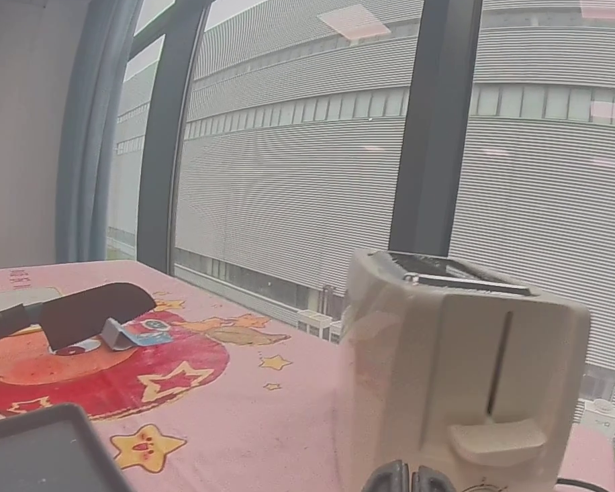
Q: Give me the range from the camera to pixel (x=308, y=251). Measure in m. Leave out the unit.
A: 1.083
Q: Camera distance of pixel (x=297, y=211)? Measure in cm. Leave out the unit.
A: 111.9
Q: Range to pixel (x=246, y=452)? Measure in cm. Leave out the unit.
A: 25.7
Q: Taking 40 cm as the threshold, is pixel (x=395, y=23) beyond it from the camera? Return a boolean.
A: True
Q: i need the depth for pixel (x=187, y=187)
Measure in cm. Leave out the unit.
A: 170.6
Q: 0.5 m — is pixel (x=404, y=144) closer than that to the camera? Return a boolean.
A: False
